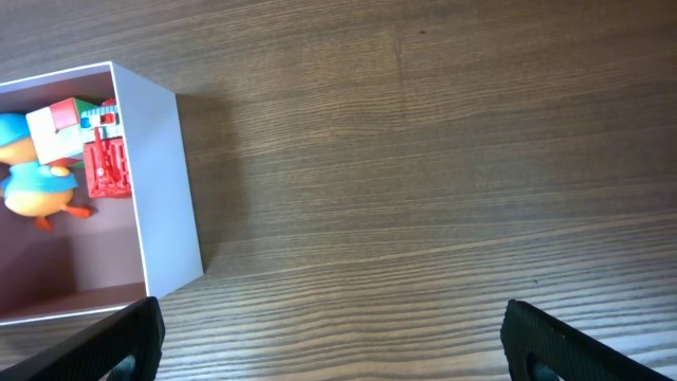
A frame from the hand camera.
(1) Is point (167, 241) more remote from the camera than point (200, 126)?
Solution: No.
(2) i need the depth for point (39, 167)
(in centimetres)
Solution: About 32.2 centimetres.
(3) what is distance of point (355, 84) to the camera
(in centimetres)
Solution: About 33.8 centimetres.
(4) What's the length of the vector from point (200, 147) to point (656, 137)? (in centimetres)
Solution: About 43.7 centimetres.
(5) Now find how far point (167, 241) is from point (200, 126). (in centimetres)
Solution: About 12.4 centimetres.
